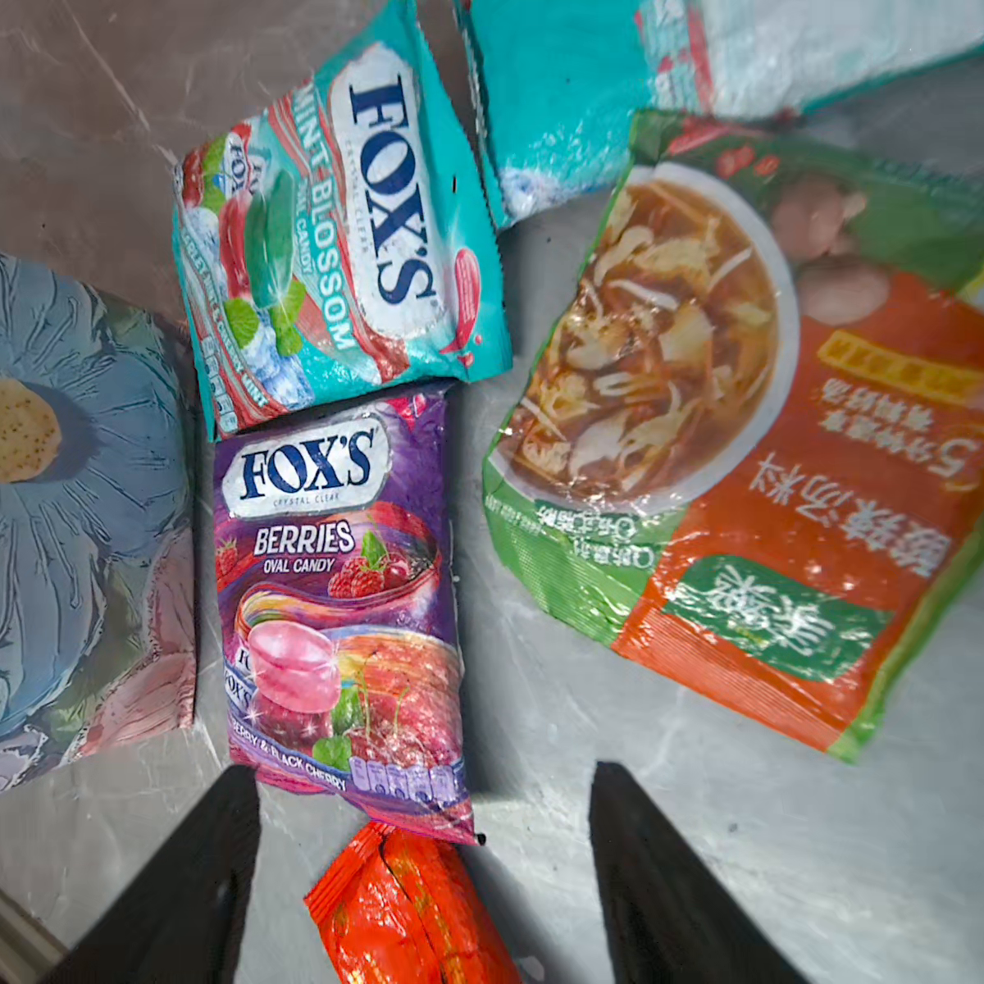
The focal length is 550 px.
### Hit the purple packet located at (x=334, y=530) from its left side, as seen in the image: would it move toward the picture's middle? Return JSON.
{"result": "yes"}

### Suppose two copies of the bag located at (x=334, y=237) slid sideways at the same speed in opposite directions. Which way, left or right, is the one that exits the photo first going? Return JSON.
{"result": "left"}

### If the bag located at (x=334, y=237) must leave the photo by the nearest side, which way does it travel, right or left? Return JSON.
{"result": "left"}

